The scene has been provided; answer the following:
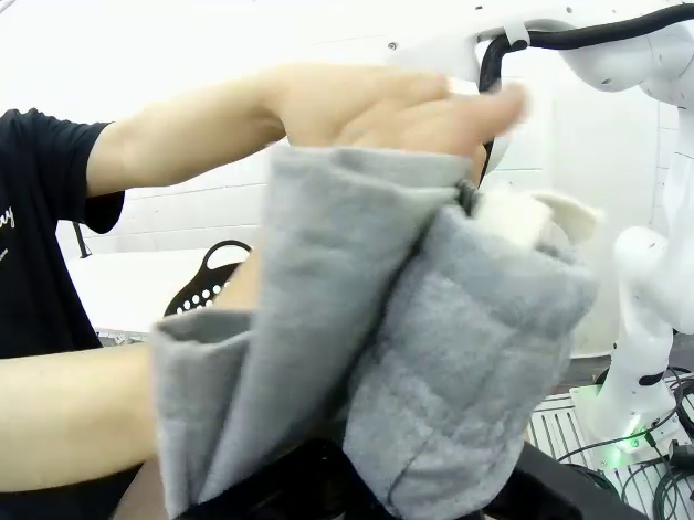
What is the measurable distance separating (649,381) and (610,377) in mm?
86

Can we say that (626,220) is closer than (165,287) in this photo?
No

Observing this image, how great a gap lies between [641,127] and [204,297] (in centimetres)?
176.2

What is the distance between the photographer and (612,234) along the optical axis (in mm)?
1513

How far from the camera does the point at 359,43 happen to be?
1.442 metres

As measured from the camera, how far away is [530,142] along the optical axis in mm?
1459

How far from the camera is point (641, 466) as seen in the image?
1.693ft

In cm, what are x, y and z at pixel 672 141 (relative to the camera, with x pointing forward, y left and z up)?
(129.7, -145.6, 53.6)

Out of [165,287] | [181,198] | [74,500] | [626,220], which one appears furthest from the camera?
[181,198]

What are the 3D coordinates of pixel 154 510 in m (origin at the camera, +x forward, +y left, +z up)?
(0.434, 0.271, -0.351)

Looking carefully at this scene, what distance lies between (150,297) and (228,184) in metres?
0.768

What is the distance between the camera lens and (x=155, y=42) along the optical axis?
1515mm

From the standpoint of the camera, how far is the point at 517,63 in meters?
1.351

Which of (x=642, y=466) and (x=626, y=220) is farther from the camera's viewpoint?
(x=626, y=220)

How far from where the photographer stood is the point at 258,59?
1506mm

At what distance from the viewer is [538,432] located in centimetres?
67.7

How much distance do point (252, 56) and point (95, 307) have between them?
1.163 meters

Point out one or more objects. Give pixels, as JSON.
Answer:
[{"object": "pants", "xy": [437, 361]}]
